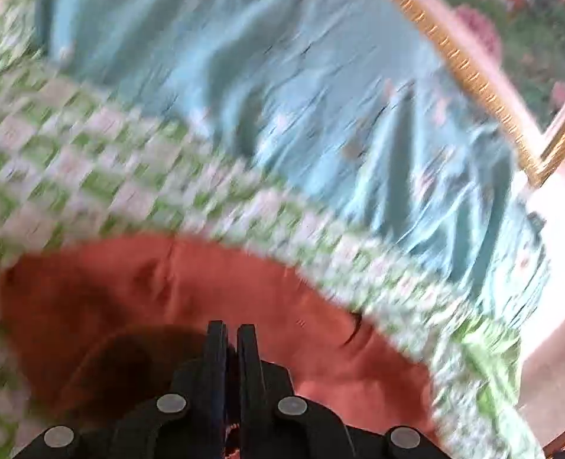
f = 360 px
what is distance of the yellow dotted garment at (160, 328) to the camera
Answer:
Can't see any yellow dotted garment.
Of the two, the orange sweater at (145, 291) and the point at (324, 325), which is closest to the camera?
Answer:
The orange sweater at (145, 291).
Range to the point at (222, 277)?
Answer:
Approximately 16 in.
